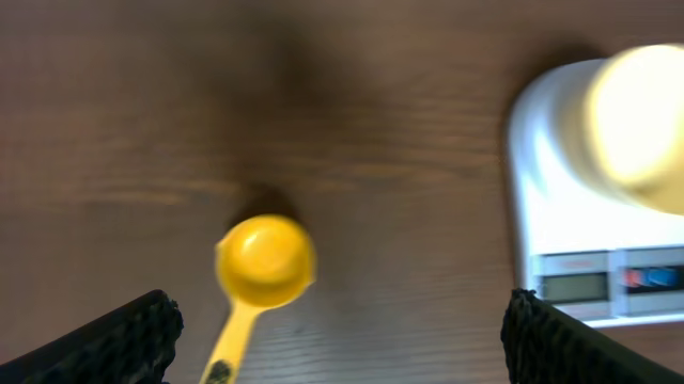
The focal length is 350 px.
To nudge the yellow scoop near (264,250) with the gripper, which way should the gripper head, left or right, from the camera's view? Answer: left
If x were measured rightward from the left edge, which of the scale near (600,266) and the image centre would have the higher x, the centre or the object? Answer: the object
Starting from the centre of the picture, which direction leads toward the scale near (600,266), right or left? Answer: right
